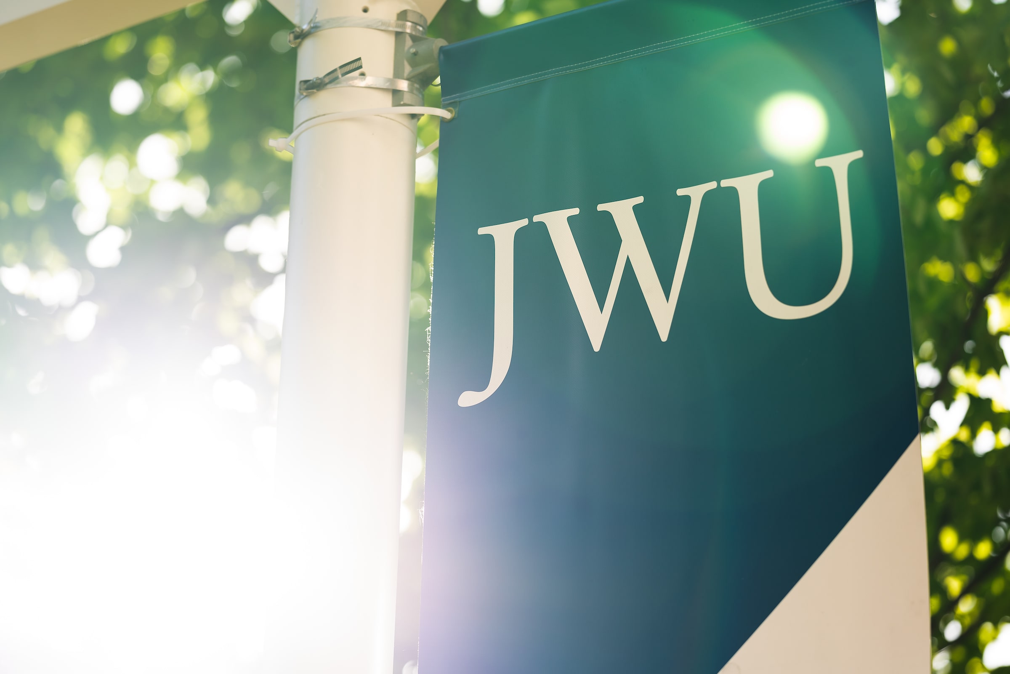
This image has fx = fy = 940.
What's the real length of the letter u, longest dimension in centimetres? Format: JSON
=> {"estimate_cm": 13.7}
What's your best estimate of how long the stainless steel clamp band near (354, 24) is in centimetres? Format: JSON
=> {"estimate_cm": 14.9}
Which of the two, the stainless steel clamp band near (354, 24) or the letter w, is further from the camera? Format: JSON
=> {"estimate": "stainless steel clamp band"}
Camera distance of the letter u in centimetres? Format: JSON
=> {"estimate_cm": 79.7}
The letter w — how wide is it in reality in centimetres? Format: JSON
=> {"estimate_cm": 15.8}
